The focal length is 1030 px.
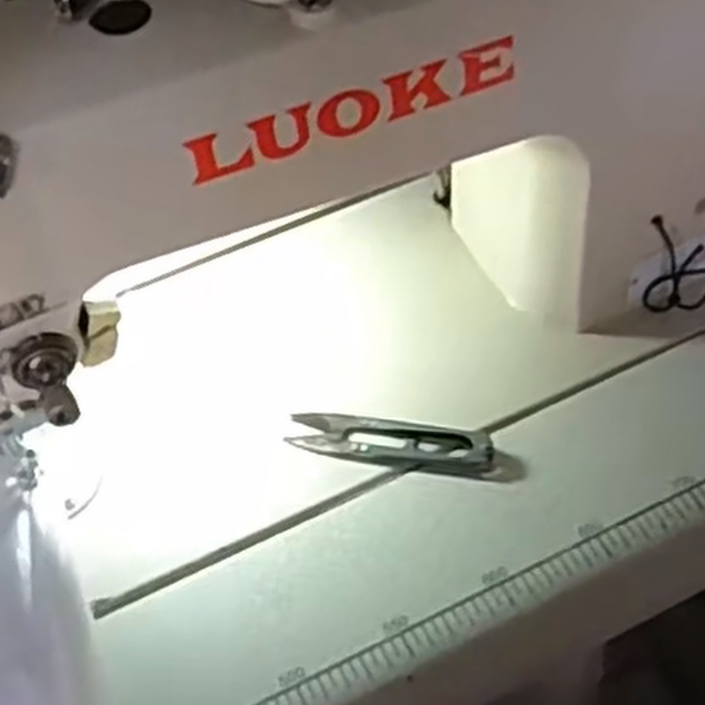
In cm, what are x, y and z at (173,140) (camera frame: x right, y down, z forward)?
(-6.1, -7.2, 36.1)

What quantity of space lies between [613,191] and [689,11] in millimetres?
84

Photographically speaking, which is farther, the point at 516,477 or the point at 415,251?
the point at 415,251

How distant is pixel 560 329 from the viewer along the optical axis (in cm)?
54.7

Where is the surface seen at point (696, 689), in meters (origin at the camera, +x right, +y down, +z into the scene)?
(0.376, 0.369, 1.089)

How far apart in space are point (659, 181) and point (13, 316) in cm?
29.5

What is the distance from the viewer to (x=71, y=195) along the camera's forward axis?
0.361 meters

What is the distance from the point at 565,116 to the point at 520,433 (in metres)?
0.156

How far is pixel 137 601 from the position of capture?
46.1 centimetres

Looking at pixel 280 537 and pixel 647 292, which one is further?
pixel 647 292

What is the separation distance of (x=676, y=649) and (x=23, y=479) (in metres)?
0.840

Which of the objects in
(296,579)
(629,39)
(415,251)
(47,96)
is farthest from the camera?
(415,251)

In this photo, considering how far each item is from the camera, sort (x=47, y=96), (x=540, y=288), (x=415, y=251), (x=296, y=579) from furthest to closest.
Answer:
(x=415, y=251) → (x=540, y=288) → (x=296, y=579) → (x=47, y=96)

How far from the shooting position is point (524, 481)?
19.38 inches

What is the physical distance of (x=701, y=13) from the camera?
0.427 meters

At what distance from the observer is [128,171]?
0.363 metres

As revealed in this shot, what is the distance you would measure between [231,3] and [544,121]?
0.457 feet

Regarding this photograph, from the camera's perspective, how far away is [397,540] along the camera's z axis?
0.480 metres

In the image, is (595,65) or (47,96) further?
(595,65)

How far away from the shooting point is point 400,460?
0.503m

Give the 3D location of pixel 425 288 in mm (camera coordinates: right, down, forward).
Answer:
(41, -35, 583)

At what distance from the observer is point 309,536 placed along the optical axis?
485 mm

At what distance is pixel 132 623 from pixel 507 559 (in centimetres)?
17.2
